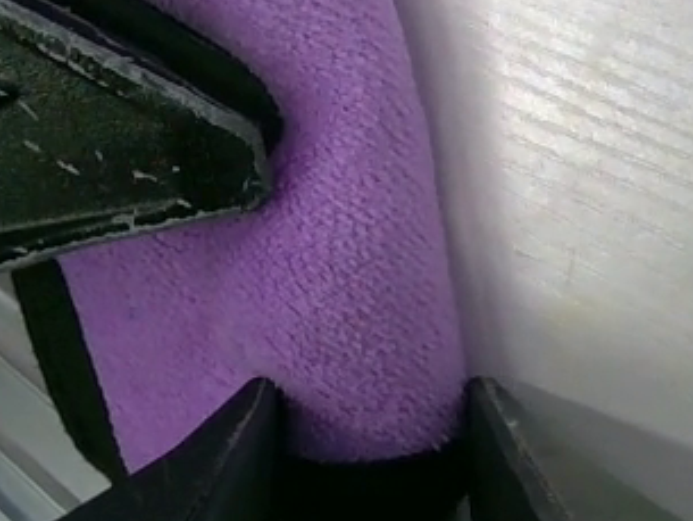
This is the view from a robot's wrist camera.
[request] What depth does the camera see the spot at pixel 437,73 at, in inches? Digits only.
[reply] 5.6
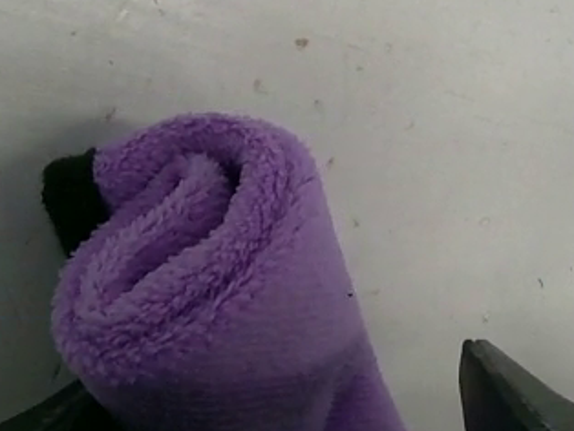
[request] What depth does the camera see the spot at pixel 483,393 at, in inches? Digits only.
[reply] 4.9
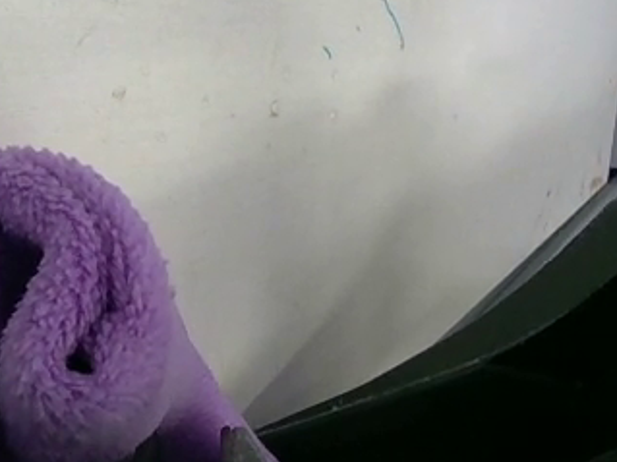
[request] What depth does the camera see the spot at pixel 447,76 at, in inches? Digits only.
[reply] 12.3
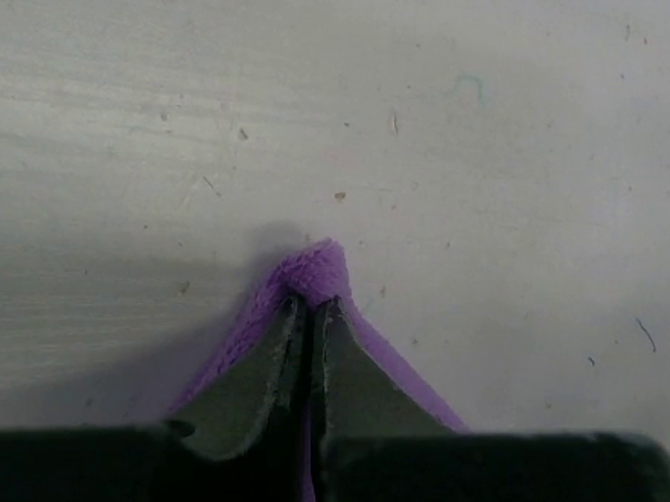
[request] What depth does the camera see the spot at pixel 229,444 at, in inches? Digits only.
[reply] 2.7
